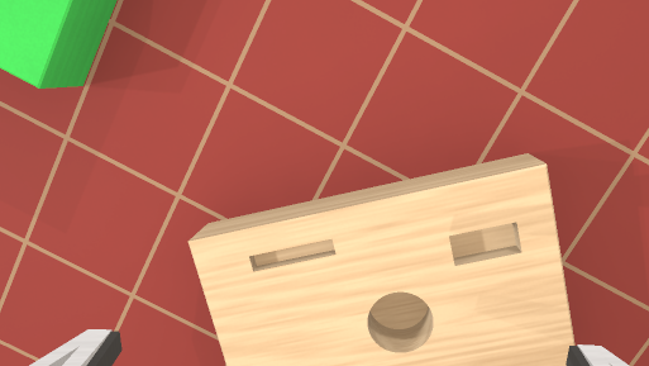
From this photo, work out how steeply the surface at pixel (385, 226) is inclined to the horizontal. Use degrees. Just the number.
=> 0
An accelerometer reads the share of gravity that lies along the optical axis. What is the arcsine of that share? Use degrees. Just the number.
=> 77
